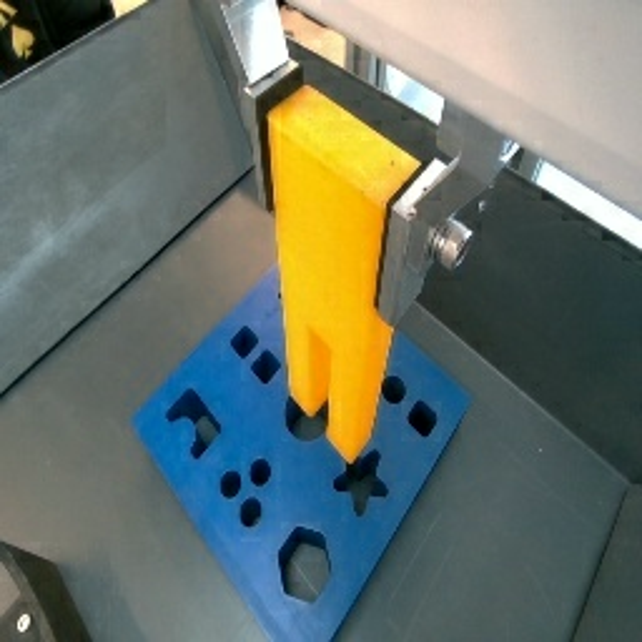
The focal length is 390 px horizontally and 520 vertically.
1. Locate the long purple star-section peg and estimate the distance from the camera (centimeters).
This photo doesn't show any long purple star-section peg.
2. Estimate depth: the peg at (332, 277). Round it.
From the viewpoint of this photo, the peg at (332, 277) is 14cm away.
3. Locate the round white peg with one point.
This image doesn't seem to have a round white peg in it.
